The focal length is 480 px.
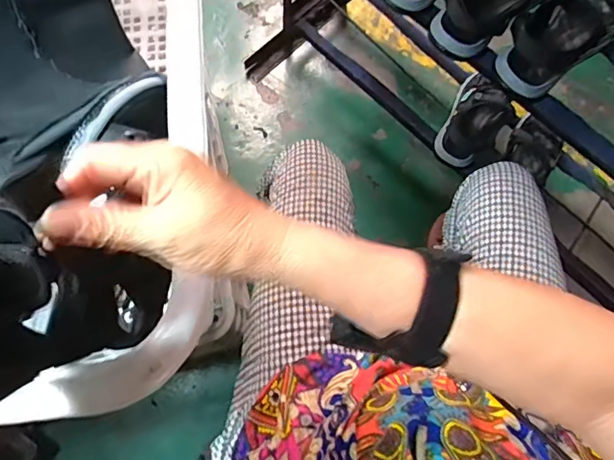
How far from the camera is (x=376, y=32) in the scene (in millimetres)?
1245

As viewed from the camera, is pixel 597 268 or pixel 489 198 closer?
pixel 489 198

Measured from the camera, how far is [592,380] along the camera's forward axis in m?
0.267

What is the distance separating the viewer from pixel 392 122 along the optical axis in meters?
1.142

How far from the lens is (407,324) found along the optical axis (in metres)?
0.276

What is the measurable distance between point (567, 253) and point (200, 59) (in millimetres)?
919

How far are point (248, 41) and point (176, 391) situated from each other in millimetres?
821

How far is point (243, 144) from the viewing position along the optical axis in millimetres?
1143

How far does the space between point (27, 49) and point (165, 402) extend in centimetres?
71.6

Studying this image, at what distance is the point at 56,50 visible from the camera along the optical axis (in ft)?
1.805

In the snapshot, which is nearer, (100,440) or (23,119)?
(23,119)

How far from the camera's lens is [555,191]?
1174 millimetres

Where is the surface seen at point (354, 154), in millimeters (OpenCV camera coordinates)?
(109, -175, 1086)

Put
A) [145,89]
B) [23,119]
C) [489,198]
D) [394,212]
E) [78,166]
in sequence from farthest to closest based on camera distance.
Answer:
[394,212]
[489,198]
[23,119]
[145,89]
[78,166]

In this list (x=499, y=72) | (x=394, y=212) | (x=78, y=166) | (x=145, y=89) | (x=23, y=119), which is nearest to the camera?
(x=78, y=166)

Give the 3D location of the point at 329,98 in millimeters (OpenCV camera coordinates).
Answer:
(56, -325, 1154)

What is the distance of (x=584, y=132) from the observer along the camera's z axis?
0.749m

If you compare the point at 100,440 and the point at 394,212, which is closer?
the point at 100,440

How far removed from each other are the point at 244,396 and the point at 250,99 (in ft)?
2.625

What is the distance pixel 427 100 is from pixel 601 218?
0.483 m

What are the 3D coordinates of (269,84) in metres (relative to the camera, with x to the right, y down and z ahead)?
(-0.092, -0.362, 1.161)

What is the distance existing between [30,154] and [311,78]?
2.628 ft

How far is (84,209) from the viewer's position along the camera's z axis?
0.787 ft
